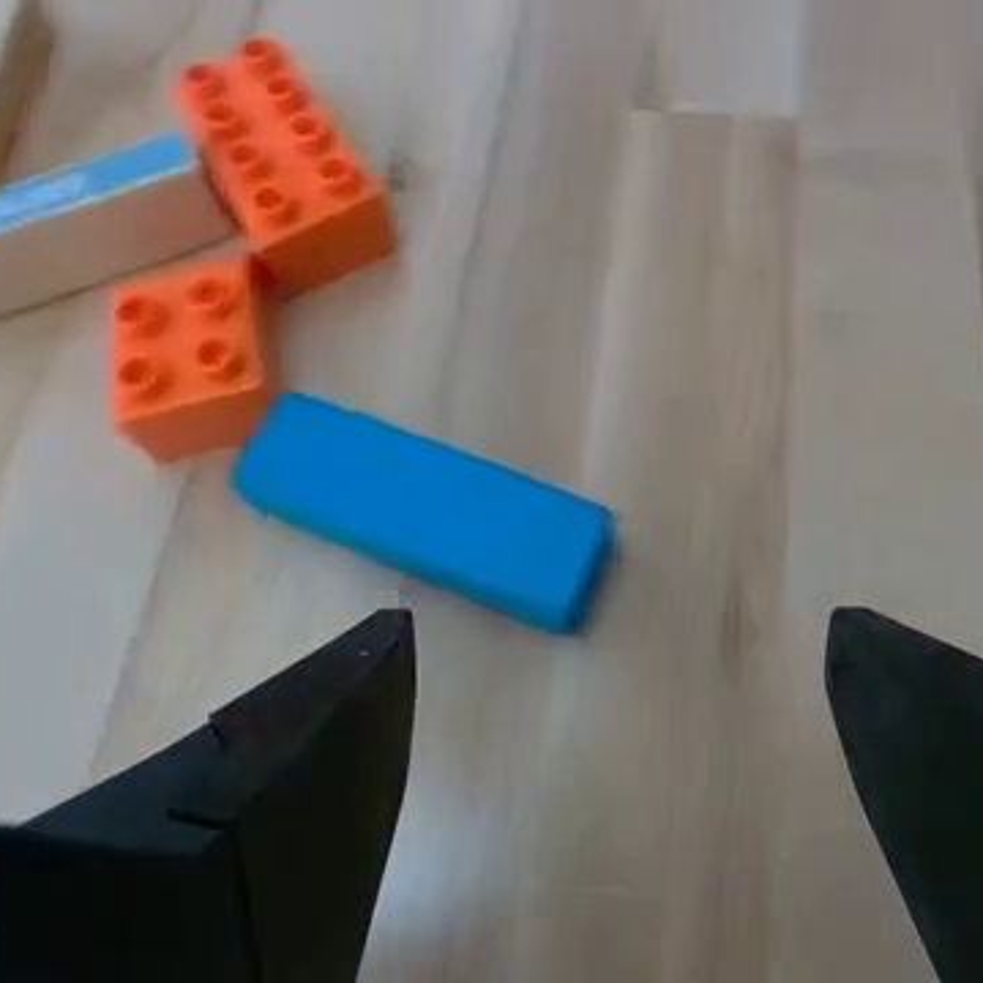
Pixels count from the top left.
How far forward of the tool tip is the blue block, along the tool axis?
Approx. 6.5cm
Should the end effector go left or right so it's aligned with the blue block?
Left
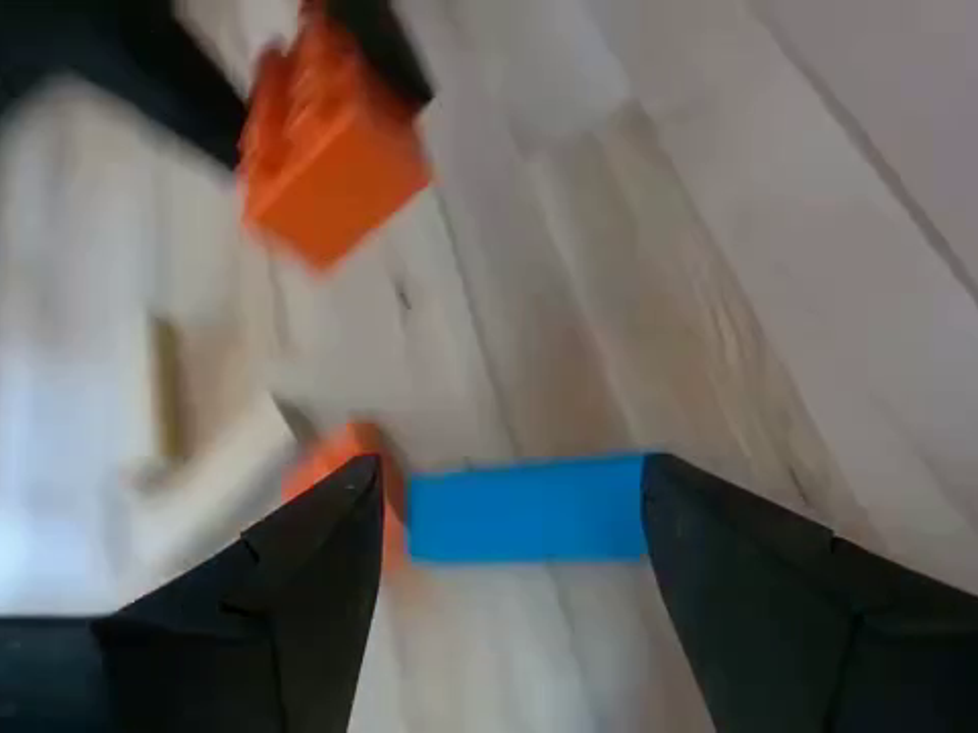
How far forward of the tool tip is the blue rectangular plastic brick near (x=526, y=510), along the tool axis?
Approx. 5.4cm
